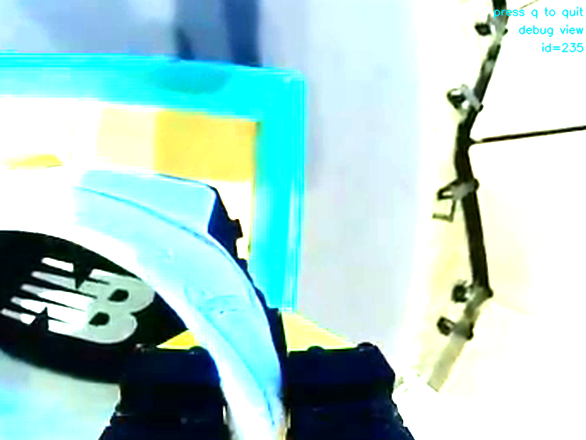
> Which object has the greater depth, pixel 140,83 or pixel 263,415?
pixel 140,83
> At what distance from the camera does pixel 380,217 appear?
0.47 m
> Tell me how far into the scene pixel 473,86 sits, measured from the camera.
1.45 m
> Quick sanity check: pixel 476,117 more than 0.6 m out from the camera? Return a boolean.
true
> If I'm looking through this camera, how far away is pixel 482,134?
1.26 m
